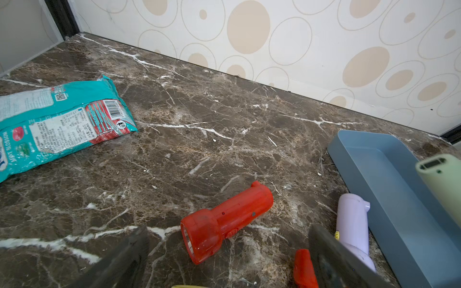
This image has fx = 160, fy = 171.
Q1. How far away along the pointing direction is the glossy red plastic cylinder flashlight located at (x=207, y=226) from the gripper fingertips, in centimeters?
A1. 5.2 cm

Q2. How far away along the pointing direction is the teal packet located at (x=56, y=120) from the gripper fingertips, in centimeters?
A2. 14.3 cm

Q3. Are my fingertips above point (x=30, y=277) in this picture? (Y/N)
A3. Y

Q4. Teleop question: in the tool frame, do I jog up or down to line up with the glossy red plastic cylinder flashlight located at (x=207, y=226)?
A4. down

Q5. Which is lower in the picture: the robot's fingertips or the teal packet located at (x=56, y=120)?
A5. the robot's fingertips

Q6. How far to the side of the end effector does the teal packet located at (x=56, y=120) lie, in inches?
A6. 9.0 in left

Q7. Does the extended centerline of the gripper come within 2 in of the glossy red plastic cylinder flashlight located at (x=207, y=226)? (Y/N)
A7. N

